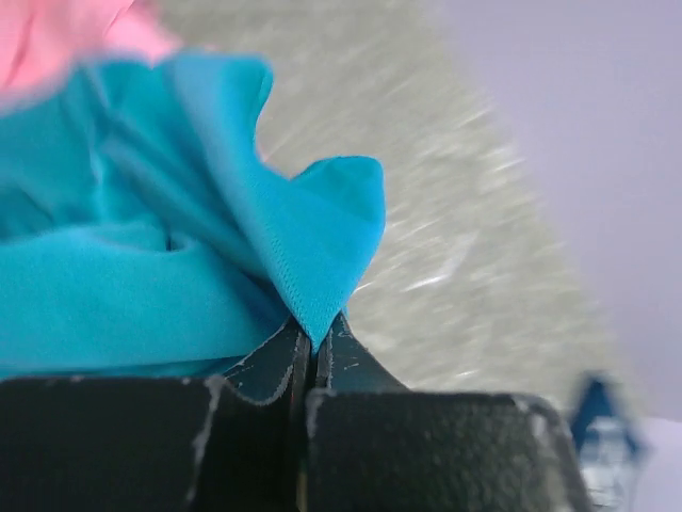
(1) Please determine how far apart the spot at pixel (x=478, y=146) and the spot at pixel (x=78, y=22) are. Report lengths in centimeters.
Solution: 55.3 centimeters.
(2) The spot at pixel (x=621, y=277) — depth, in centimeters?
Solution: 72.1 centimeters.
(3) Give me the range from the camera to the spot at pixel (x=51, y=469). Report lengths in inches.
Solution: 1.2 inches.
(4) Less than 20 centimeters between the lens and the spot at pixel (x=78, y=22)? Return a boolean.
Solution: False
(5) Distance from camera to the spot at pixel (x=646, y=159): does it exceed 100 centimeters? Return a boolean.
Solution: False
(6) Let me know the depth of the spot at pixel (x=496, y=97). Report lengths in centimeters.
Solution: 63.5 centimeters.
